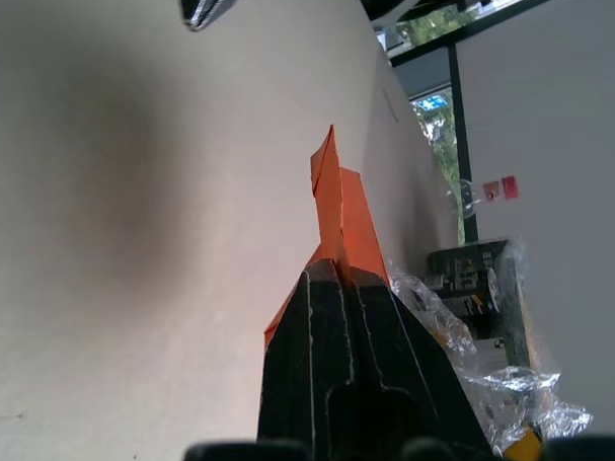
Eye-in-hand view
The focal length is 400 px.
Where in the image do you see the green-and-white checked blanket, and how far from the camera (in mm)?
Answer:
No green-and-white checked blanket in view, so I can't say.
Tell me the distance between the point at (237, 96) and the point at (257, 247).
Answer:
About 91 mm apart.
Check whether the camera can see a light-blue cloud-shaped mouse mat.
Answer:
no
